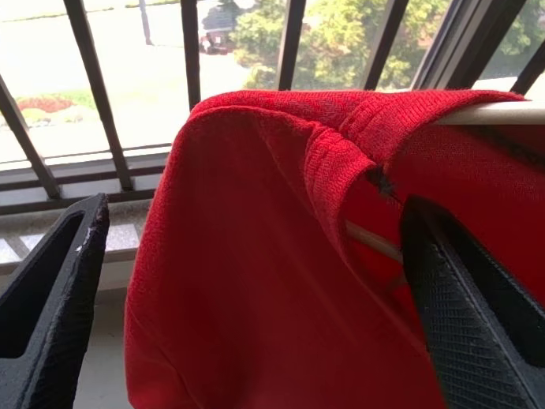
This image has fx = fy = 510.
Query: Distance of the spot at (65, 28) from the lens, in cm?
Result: 63.9 centimeters
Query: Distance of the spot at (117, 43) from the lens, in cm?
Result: 68.0 centimeters
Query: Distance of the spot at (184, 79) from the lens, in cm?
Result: 76.6 centimeters
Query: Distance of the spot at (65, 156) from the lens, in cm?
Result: 87.0 centimeters
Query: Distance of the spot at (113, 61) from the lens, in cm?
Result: 70.4 centimeters
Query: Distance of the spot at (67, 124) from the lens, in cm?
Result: 80.2 centimeters
